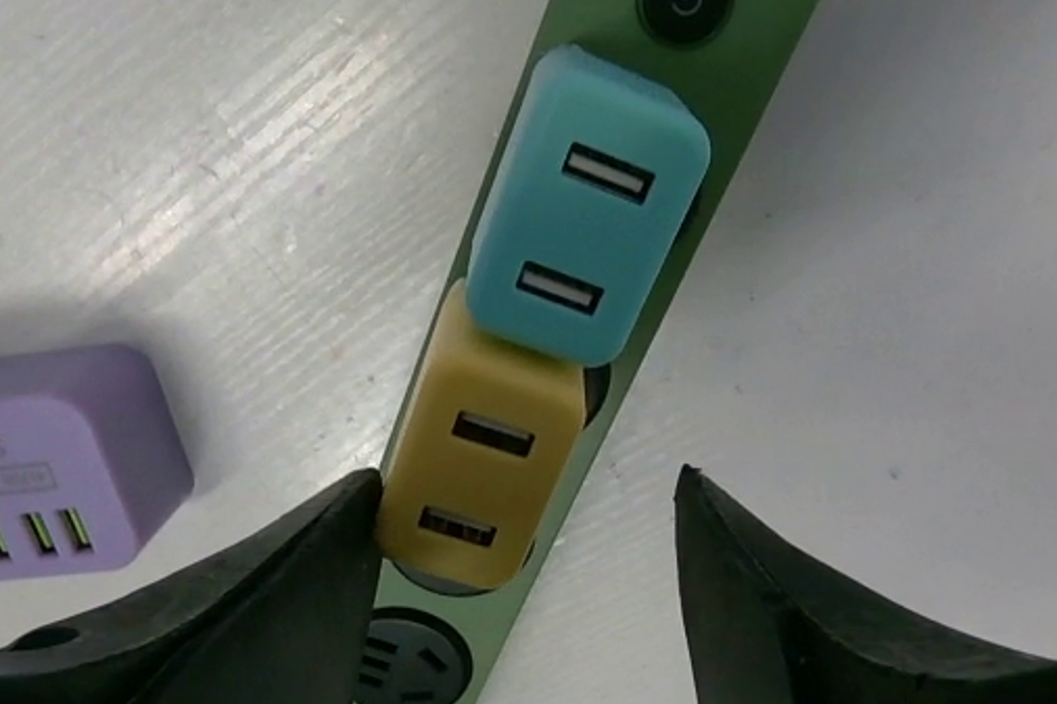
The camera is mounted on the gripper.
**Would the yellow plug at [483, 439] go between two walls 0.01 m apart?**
no

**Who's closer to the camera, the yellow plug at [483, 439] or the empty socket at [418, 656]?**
the yellow plug

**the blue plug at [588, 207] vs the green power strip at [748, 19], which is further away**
the green power strip

